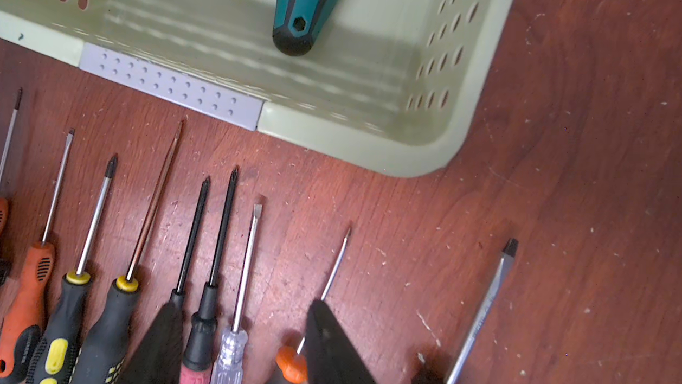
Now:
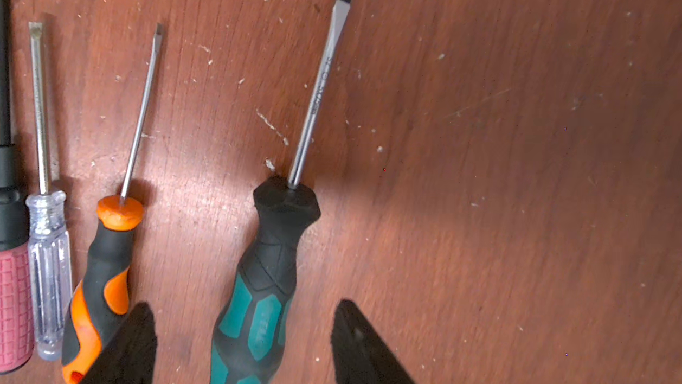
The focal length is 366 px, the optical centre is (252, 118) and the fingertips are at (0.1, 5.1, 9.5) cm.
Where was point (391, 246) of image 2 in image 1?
out of view
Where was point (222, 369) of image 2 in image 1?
out of view
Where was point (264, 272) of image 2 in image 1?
out of view
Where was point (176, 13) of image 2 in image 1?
[363, 220]
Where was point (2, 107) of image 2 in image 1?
[215, 254]
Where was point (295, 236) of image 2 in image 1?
out of view
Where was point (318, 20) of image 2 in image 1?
[480, 255]
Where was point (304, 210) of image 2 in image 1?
out of view
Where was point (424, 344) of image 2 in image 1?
out of view
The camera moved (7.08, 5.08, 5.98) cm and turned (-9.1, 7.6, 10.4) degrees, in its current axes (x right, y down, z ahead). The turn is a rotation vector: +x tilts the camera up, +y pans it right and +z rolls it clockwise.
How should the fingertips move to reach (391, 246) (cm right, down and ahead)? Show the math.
In image 1: out of view, so can't triangulate
Depth by eye ≈ 15.9 cm
Right of the camera ≈ 6.1 cm
Down from the camera ≈ 5.2 cm
Offset = (right, down, depth) - fingertips = (6.1, 5.2, 15.9) - (0.1, 5.1, 9.5) = (6.0, 0.1, 6.4) cm
Would the fingertips close on that exact spot? no
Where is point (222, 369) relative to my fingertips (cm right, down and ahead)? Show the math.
In image 1: out of view, so can't triangulate
Depth by eye ≈ 14.6 cm
Right of the camera ≈ -1.2 cm
Down from the camera ≈ 9.4 cm
Offset = (right, down, depth) - fingertips = (-1.2, 9.4, 14.6) - (0.1, 5.1, 9.5) = (-1.3, 4.3, 5.1) cm
Would the fingertips close on that exact spot? no
